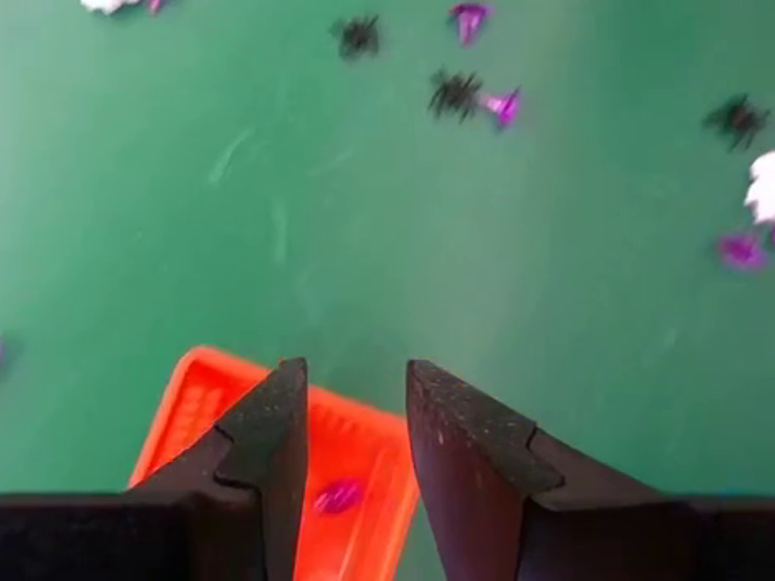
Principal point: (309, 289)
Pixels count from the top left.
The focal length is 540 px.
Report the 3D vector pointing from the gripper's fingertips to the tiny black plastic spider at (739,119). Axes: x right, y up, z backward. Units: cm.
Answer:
22.8, 11.3, -18.2
